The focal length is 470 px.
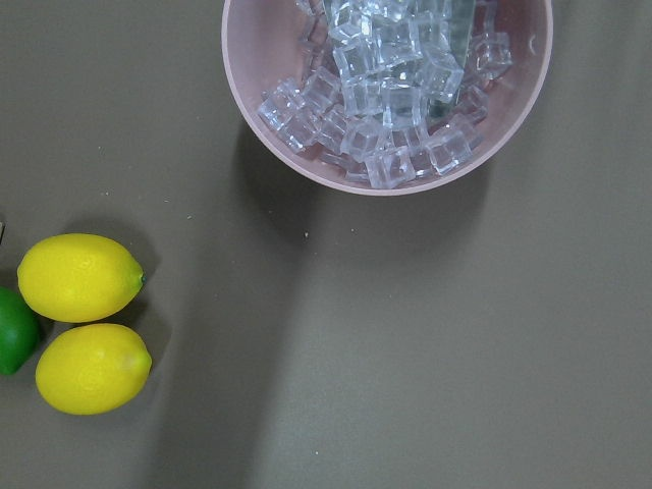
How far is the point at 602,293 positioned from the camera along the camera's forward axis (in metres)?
0.362

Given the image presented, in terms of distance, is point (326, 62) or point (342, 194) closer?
point (326, 62)

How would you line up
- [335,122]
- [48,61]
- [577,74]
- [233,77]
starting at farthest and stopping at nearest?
[48,61], [577,74], [335,122], [233,77]

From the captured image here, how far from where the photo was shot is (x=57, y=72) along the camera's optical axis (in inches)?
15.50

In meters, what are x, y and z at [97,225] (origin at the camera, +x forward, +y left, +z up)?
(0.390, 0.190, 0.014)

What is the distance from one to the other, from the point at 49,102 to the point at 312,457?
0.365 meters

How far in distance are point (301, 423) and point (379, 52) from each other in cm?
28.1

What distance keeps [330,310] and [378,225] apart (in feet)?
0.254

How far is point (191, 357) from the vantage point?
0.384 m

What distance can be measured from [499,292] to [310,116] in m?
0.198

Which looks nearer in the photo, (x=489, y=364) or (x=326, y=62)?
(x=326, y=62)

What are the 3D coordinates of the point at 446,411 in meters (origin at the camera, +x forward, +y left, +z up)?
(0.369, -0.094, -0.132)

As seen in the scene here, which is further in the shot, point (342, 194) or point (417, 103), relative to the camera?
point (342, 194)

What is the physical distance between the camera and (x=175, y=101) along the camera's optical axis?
1.268ft

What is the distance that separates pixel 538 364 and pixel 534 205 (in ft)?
0.405

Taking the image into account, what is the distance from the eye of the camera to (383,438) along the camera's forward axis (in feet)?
1.222

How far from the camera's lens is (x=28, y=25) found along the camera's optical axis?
39.6 centimetres

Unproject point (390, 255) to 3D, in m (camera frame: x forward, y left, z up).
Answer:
(0.373, -0.050, -0.010)

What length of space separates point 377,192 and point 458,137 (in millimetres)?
67

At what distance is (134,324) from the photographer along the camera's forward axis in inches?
15.25

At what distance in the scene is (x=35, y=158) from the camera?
0.394 metres

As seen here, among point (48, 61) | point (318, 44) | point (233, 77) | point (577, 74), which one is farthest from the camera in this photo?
point (48, 61)

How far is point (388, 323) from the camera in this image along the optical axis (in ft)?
1.224
